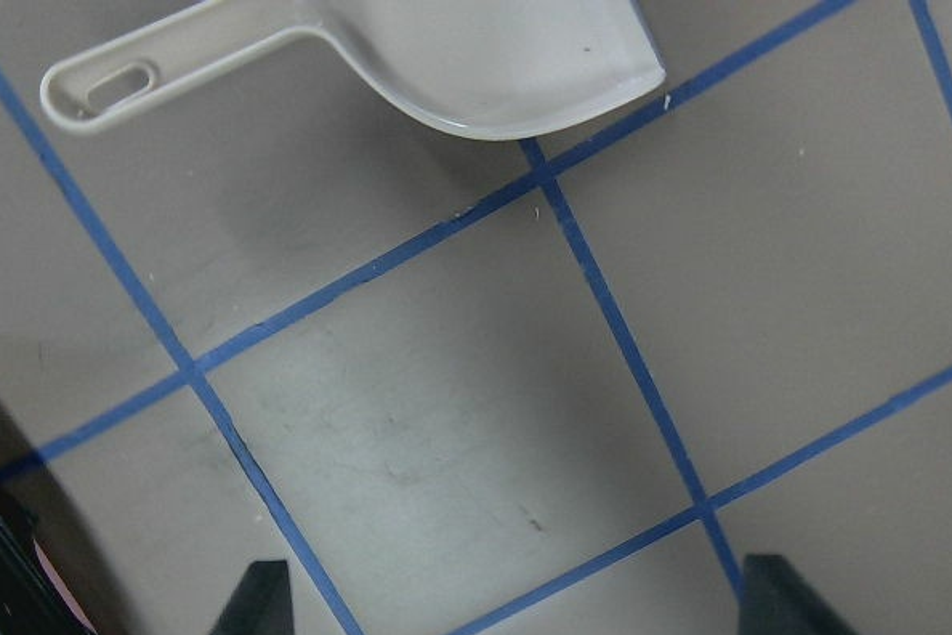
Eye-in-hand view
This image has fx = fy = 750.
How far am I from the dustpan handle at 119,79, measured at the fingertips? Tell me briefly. Something like 14.9in.
